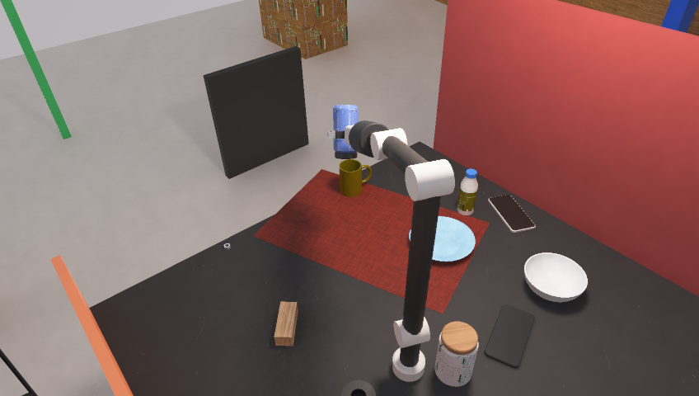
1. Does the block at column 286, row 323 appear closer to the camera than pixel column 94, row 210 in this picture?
yes
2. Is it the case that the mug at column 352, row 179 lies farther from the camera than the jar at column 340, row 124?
yes
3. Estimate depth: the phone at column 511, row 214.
Around 1.43 meters.
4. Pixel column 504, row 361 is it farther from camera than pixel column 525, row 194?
no
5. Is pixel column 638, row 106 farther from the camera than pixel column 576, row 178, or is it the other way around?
My answer is pixel column 576, row 178.
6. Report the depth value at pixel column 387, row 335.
Close to 1.12 meters.
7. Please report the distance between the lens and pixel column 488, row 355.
About 1.07 meters from the camera.
